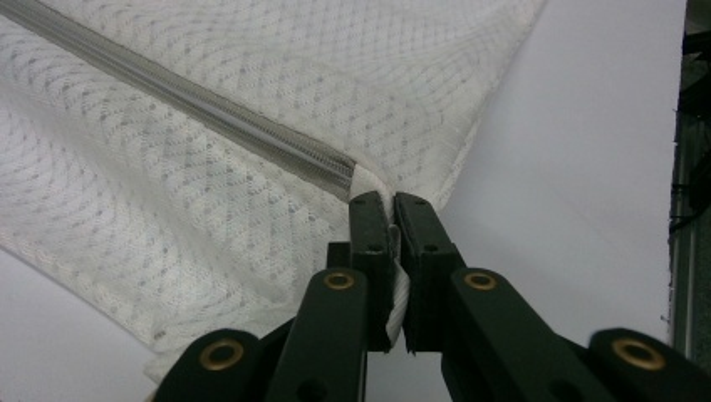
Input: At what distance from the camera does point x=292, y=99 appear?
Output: 6.5 in.
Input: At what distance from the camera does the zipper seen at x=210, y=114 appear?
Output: 6.3 in.
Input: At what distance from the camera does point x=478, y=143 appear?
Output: 6.8 in.
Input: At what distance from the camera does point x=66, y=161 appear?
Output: 6.2 in.
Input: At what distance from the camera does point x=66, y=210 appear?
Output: 5.6 in.
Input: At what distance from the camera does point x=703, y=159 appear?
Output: 35.7 in.
